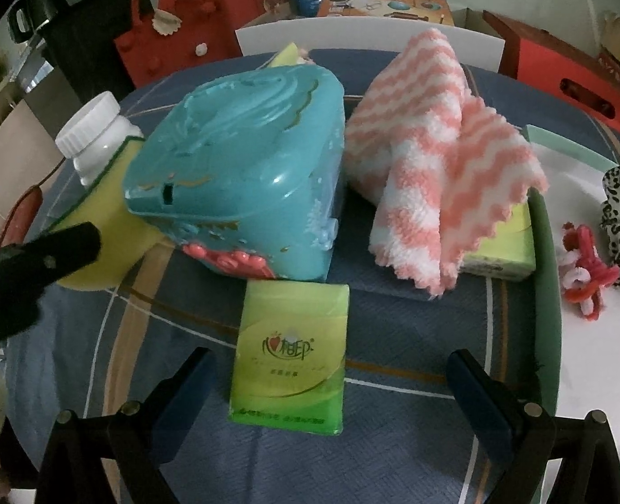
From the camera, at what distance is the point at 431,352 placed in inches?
4.44

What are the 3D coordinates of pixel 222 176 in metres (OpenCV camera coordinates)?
(-0.024, -0.021, 0.072)

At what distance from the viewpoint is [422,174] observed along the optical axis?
3.73 inches

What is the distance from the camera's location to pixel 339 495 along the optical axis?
0.087m

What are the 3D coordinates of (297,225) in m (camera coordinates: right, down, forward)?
(-0.004, -0.008, 0.088)

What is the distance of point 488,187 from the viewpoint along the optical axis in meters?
0.086

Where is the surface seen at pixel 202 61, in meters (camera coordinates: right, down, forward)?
(-0.205, -0.354, 0.395)

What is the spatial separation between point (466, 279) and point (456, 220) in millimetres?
43

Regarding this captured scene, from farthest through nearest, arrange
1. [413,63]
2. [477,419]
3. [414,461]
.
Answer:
[413,63] → [414,461] → [477,419]

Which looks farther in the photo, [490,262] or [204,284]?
[204,284]

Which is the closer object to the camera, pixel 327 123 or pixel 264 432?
pixel 327 123

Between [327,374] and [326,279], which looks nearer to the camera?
[327,374]

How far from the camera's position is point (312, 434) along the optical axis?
0.105m

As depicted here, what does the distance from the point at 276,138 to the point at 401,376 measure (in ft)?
0.355

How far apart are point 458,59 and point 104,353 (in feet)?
1.668

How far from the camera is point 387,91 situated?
0.499 ft

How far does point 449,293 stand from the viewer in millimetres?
124

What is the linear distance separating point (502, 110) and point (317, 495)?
32.2 cm

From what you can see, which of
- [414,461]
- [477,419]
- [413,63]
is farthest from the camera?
[413,63]

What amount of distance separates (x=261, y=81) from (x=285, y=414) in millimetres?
127

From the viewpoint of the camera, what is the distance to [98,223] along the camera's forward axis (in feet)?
0.364

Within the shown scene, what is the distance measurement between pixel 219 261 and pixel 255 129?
0.196 ft

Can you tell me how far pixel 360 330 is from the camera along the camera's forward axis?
125 mm
